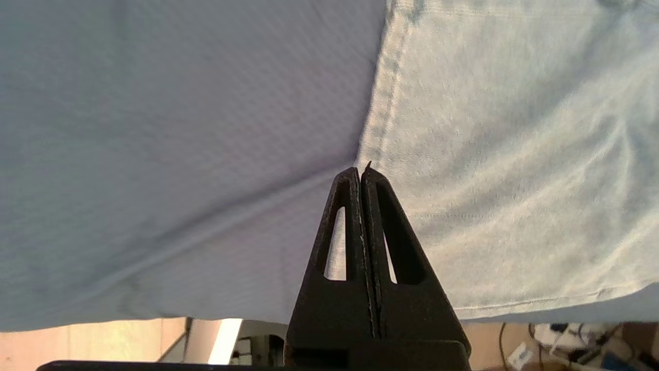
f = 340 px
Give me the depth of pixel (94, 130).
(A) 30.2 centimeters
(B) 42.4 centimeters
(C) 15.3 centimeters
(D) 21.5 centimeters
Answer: D
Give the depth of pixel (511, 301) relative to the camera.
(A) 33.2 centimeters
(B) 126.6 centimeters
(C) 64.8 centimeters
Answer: A
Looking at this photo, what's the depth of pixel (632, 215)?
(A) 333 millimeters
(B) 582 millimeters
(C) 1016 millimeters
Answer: A
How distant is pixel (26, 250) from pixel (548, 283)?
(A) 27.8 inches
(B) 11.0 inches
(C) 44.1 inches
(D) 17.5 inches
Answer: D
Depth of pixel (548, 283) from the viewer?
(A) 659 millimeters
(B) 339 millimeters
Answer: B
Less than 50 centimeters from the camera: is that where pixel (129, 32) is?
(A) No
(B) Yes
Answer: B
